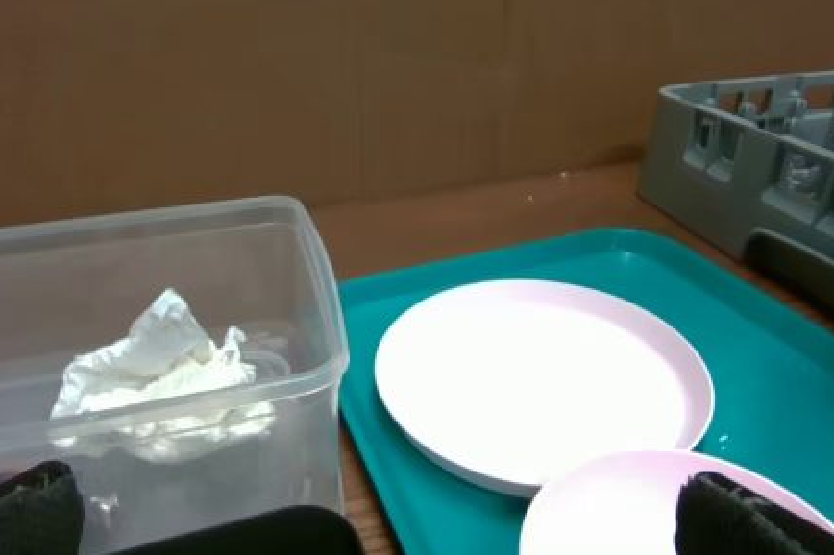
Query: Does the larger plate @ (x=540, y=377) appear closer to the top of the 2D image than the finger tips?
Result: Yes.
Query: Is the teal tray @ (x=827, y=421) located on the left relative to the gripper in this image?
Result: No.
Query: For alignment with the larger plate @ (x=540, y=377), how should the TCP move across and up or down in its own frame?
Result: It's 3.7 inches to the right and 5.7 inches down.
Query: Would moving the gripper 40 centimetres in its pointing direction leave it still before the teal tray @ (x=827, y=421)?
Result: No.
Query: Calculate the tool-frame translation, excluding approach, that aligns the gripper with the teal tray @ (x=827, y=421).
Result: The sideways and vertical offset from the gripper's axis to the teal tray @ (x=827, y=421) is 9.5 inches to the right and 5.7 inches down.
